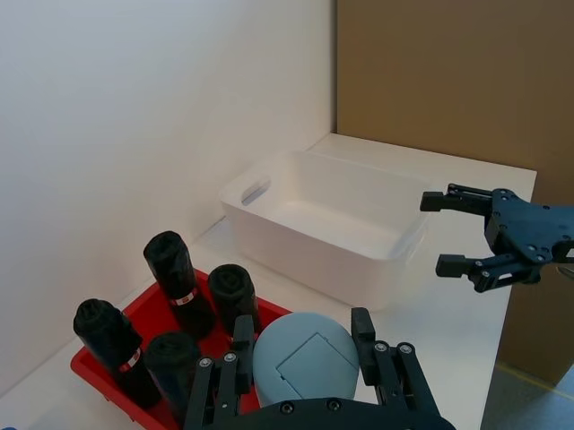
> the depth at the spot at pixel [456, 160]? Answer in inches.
about 31.7in
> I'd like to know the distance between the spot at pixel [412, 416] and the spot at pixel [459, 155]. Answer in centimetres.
about 80.1cm
